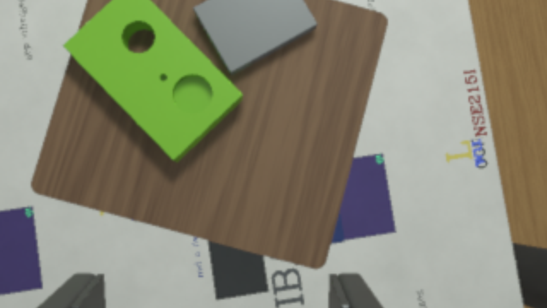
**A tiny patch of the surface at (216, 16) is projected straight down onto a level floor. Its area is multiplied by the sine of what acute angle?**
90 deg.

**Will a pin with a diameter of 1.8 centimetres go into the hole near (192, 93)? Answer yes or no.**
Yes.

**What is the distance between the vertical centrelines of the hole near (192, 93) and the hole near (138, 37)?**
7.0 centimetres.

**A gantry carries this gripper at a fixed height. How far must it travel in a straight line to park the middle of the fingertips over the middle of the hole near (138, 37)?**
19.7 centimetres.

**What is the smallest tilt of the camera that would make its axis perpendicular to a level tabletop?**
6 deg.

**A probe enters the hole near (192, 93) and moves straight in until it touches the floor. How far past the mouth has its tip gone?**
0.9 centimetres.

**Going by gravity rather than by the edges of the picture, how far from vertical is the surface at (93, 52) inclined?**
90 deg.

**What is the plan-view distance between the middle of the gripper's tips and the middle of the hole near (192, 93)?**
13.1 centimetres.

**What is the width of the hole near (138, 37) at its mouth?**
3.0 centimetres.

